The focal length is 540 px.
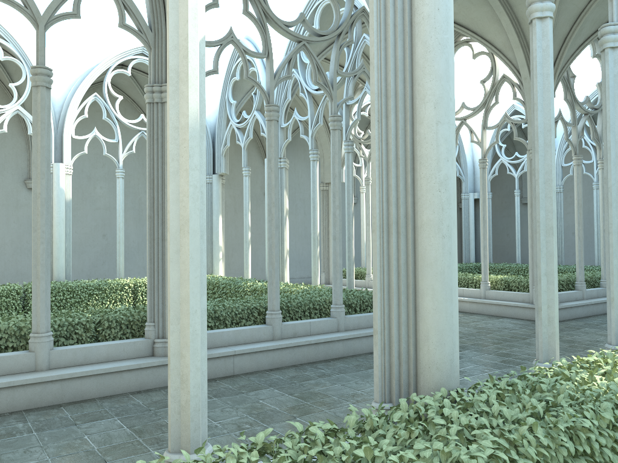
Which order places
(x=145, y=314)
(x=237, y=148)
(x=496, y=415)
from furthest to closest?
(x=237, y=148) → (x=145, y=314) → (x=496, y=415)

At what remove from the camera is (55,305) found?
13.5 m

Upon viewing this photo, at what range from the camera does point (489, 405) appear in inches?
137

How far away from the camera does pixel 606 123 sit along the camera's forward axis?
5.48 m

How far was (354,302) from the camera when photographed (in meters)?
9.82

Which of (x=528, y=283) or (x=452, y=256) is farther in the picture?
(x=528, y=283)

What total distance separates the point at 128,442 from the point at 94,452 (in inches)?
13.0

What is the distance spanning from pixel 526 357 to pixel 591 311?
19.3 ft

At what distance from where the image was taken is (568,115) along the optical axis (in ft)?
72.2

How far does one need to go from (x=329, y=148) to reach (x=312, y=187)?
6.99m

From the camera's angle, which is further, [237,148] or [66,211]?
[237,148]

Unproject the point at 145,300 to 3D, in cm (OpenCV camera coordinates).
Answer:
(-450, 190, 1474)

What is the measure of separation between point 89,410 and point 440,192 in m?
4.80

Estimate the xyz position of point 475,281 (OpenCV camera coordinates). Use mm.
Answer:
(4607, 1375, 14776)

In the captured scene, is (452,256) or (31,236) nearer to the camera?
(452,256)

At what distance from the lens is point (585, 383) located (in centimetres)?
381

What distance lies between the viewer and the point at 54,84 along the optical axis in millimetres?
14988

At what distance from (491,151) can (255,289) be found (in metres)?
15.4

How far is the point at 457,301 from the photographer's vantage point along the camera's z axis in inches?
138

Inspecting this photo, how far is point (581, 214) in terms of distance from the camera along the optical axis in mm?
13731

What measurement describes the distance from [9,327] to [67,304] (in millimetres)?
7343

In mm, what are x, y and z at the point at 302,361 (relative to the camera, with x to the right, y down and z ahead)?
(-98, 2014, 8289)

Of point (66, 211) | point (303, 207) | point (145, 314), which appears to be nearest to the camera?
point (145, 314)
